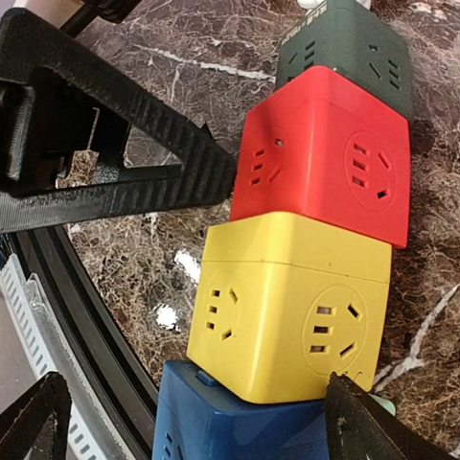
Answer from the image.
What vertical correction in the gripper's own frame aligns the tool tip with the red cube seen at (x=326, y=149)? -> up by 68 millimeters
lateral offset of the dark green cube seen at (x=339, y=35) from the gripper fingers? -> right by 58 millimeters
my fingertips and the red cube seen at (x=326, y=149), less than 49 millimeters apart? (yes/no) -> no
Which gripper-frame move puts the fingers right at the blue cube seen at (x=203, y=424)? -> left by 0 millimeters / down by 5 millimeters / back by 7 millimeters
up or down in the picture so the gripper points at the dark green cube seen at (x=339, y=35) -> up
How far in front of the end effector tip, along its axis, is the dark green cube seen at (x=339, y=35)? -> around 79 millimeters
